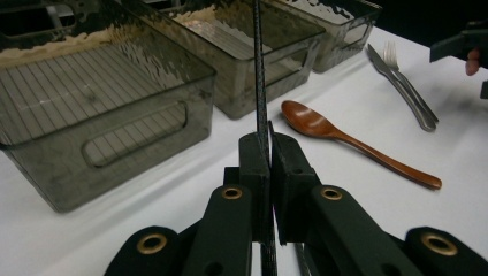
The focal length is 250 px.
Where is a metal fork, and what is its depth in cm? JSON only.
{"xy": [390, 48], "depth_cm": 45.0}
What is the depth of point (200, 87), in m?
0.21
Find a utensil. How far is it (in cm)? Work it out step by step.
Pixel: (309, 123)
Edges: (282, 109), (440, 188)
Span in the image = sqrt((440 - 282)^2 + (188 - 109)^2) = 177 px
Physical span ≈ 17.8 cm
Depth = focal length * physical span / span in the image = 250 * 17.8 / 177 = 25.1 cm
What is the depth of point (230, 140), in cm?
26.8
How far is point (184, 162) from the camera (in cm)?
24.2
